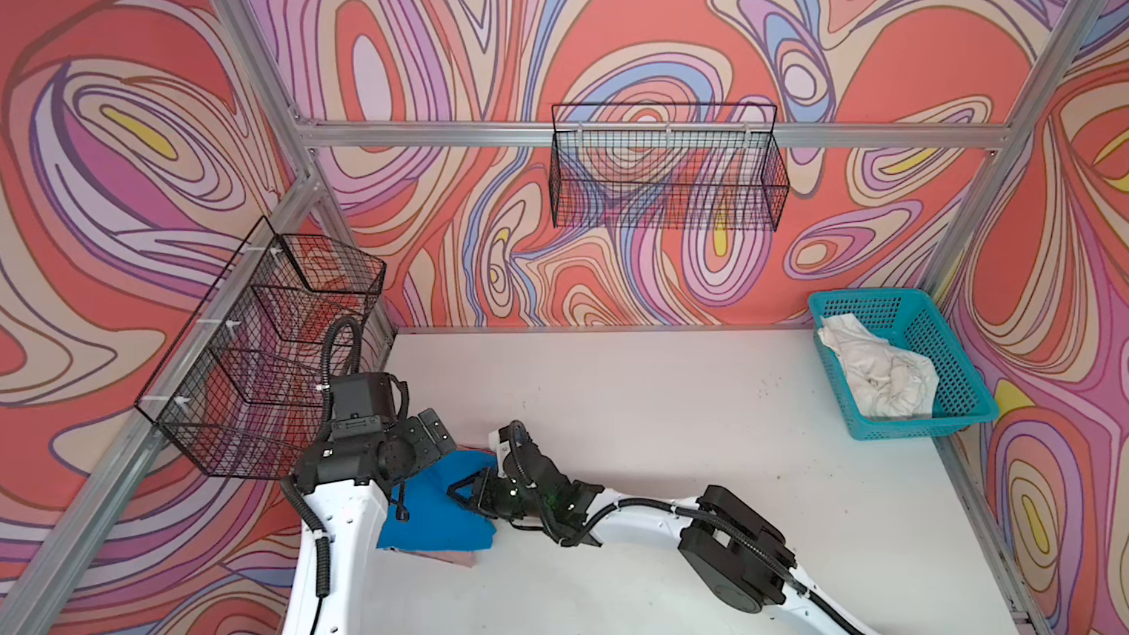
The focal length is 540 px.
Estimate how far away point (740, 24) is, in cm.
84.0
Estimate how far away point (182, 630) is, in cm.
68.4
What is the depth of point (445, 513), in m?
0.85
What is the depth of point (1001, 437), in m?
0.97
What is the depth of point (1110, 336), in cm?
74.6
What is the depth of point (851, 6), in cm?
81.6
